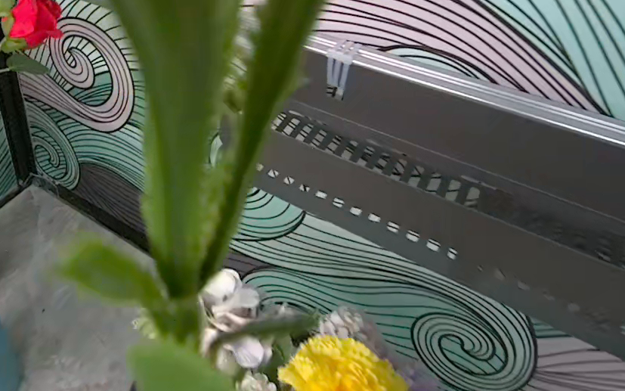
Distance of point (335, 258) from the lens?
A. 100.7 centimeters B. 67.6 centimeters
Answer: B
What is the depth value of point (586, 25)?
A. 43.0 centimeters B. 25.7 centimeters
Answer: A
Which is the more faraway one, point (431, 245) or point (406, 294)?
A. point (406, 294) B. point (431, 245)
Answer: A
Distance to point (13, 243) exceeds distance to point (307, 205) by how much?
A. 17.0 centimeters B. 30.7 centimeters
Answer: B
Let me know the depth of point (442, 292).
A. 10.3 centimeters B. 18.9 centimeters C. 34.8 centimeters D. 64.0 centimeters
Answer: D
